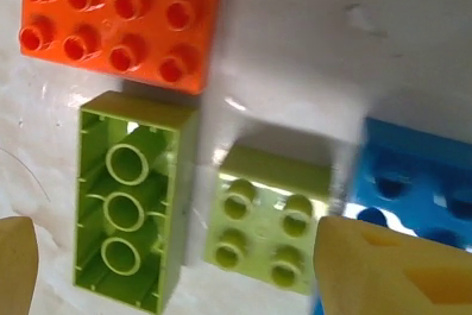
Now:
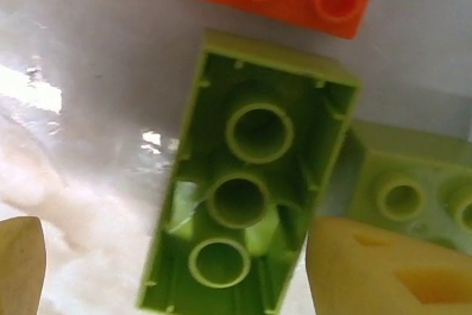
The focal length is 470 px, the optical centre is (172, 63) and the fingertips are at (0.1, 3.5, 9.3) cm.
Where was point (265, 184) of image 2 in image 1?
[138, 200]
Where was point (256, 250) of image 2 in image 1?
[145, 248]
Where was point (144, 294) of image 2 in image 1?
[75, 275]
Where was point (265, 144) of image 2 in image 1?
[134, 171]
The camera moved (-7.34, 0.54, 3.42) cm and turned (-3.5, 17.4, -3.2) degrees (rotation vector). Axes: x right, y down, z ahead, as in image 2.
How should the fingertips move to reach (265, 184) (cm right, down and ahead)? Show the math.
In image 1: (138, 200)
Lens distortion: small
With the camera's turn undone = (138, 200) rotated by (3.5, -17.4, 3.2) degrees = (-19, 172)
Shift in x = -19 - 265 = -284 px
Pixels from centre = -19 - 172 = -191 px
Depth = (focal length * move right - pixels from centre * move ahead) / shift = (470 * (-7.34) - (-191) * 3.42) / (-284) = (-3449.8 - (-653.22)) / (-284) = -2796.58 / (-284) = 9.8 cm
Right of the camera = (x - centre x) * depth / focal length = (265 - 172) * 9.8 / 470 = 1.9 cm
Down from the camera = (y - centre y) * depth / focal length = (184 - 63) * 9.8 / 470 = 2.5 cm
From the fingertips = (right, down, depth) - fingertips = (1.9, 2.5, 9.8) - (0.1, 3.5, 9.3) = (1.8, -1.0, 0.5) cm
Is that point where the fingertips would close? maybe
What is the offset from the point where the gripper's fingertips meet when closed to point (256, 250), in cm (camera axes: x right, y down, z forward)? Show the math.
In image 1: (145, 248)
Lens distortion: small
With the camera's turn undone = (145, 248) rotated by (3.5, -17.4, 3.2) degrees = (-13, 221)
Shift in x = -13 - 256 = -269 px
Pixels from centre = -13 - 172 = -185 px
Depth = (focal length * move right - pixels from centre * move ahead) / shift = (470 * (-7.34) - (-185) * 3.42) / (-269) = (-3449.8 - (-632.7)) / (-269) = -2817.1 / (-269) = 10.5 cm
Right of the camera = (x - centre x) * depth / focal length = (256 - 172) * 10.5 / 470 = 1.9 cm
Down from the camera = (y - centre y) * depth / focal length = (250 - 63) * 10.5 / 470 = 4.2 cm
From the fingertips = (right, down, depth) - fingertips = (1.9, 4.2, 10.5) - (0.1, 3.5, 9.3) = (1.8, 0.7, 1.2) cm
Is that point where the fingertips would close? maybe
